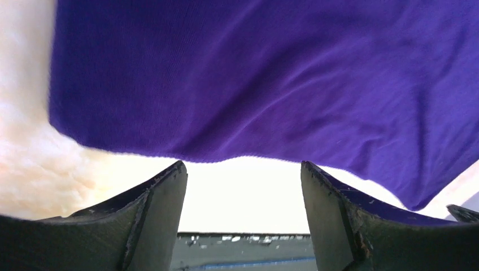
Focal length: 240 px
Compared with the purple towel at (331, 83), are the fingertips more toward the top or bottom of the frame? bottom
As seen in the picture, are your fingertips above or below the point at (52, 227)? above
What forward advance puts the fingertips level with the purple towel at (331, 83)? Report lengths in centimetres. 9.9 centimeters
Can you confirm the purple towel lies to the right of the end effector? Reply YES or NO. YES
